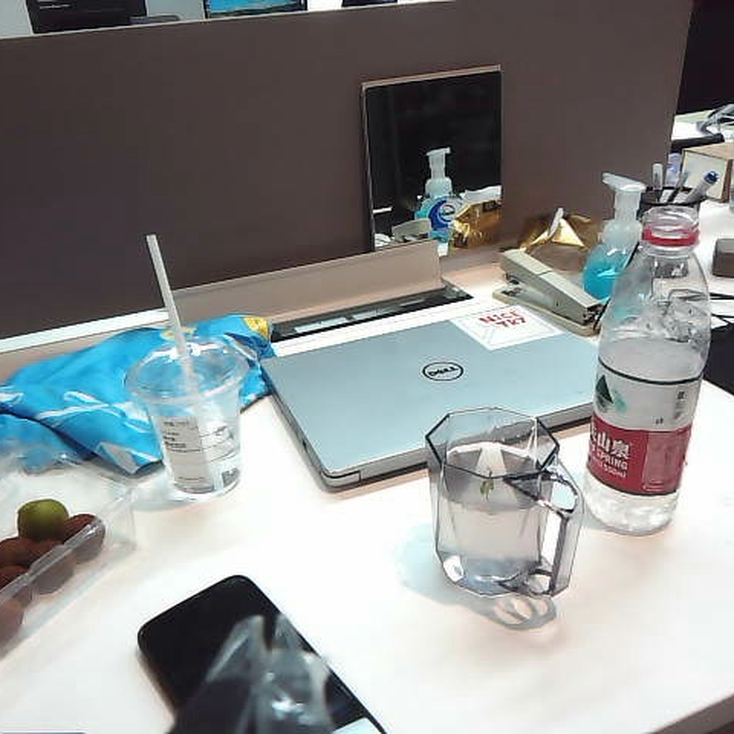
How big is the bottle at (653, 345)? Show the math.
Physical size ≈ 22.7 cm
Opposite edges: (634, 533), (668, 206)
Apparent size = √((668 − 634)² + (533 − 206)²) = 329 px
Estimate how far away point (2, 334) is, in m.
0.85
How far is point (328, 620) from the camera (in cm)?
45.0
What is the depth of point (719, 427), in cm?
60.9
